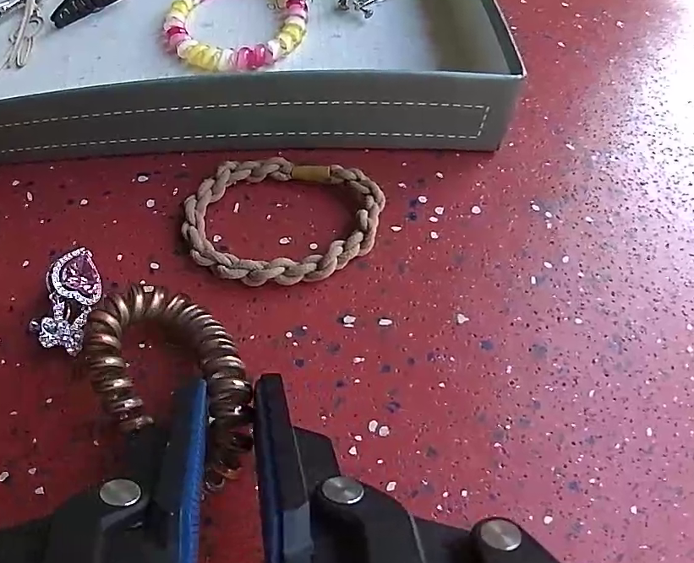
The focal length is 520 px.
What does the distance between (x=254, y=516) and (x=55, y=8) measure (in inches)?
10.13

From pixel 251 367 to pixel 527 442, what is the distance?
0.08 m

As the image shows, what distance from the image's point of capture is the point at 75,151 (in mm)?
165

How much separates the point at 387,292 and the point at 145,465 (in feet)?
0.30

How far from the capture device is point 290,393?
13.9 centimetres

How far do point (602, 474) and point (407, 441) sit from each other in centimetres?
6.2

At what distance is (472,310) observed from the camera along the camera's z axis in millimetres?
154

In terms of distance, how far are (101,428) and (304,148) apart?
0.11 m

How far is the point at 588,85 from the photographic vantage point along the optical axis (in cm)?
20.5

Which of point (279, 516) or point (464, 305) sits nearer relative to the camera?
point (279, 516)

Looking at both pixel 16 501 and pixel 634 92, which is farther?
pixel 634 92

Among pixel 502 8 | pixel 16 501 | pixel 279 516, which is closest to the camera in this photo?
pixel 279 516

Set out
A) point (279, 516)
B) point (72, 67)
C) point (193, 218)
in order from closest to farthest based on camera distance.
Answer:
1. point (279, 516)
2. point (193, 218)
3. point (72, 67)

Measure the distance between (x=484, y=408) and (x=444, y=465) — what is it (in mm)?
20

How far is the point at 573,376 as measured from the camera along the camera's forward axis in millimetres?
146

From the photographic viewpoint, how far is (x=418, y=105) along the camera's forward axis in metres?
0.16

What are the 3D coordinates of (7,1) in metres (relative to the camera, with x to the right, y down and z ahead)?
(-0.178, -0.157, 0.210)

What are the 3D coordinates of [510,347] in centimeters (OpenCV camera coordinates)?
(4.9, 1.9, 14.9)

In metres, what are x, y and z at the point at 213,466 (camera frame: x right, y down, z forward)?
(-0.029, 0.043, 0.111)

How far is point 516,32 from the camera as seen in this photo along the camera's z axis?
21.9 centimetres

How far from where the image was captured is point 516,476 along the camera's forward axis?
0.434 ft

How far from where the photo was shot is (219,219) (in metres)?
0.16

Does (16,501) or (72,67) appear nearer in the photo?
(16,501)
